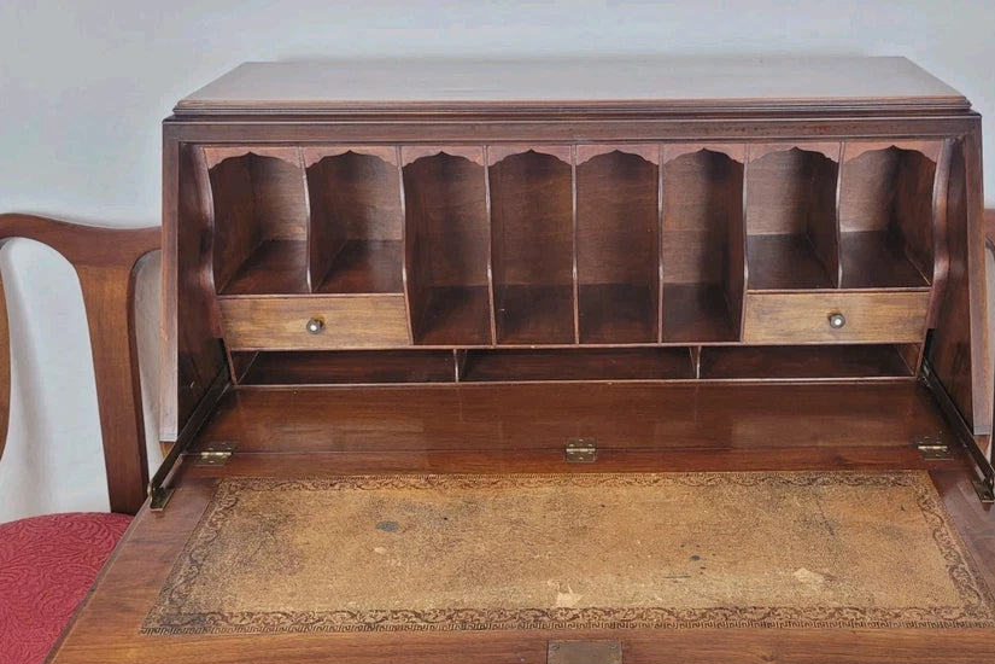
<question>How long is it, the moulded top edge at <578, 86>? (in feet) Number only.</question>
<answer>2.7</answer>
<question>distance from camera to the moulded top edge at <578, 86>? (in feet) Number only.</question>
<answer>5.3</answer>
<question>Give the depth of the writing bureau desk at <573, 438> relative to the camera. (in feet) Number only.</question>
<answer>5.4</answer>
